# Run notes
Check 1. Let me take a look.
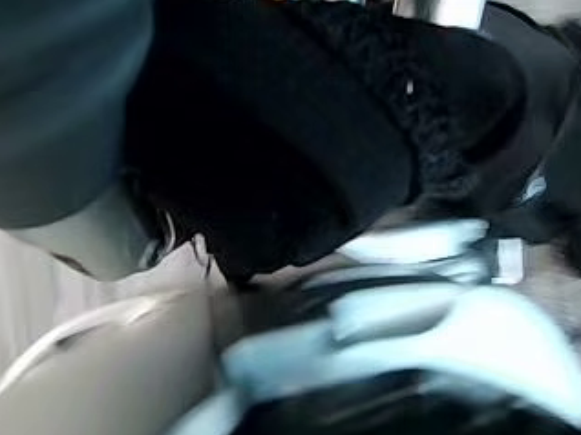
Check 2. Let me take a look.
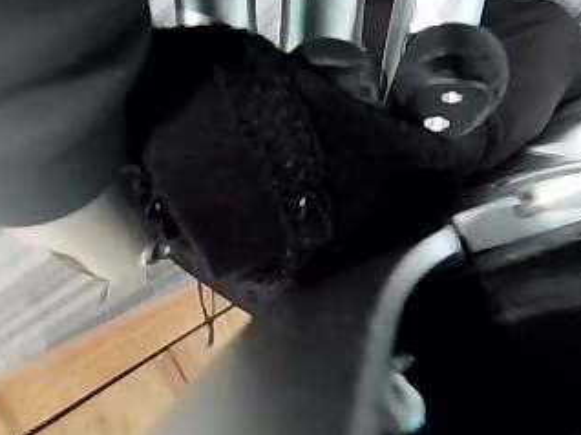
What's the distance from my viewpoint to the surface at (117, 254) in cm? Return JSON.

{"estimate_cm": 8.8}

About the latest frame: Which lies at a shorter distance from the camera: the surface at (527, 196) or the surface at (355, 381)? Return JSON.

{"estimate": "surface at (355, 381)"}

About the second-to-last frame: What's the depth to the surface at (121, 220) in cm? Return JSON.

{"estimate_cm": 9.2}

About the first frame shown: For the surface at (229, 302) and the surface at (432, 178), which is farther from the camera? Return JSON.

{"estimate": "surface at (229, 302)"}

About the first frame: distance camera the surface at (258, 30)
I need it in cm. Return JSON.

{"estimate_cm": 8.3}

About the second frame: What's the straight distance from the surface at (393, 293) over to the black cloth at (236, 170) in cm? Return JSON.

{"estimate_cm": 2.9}

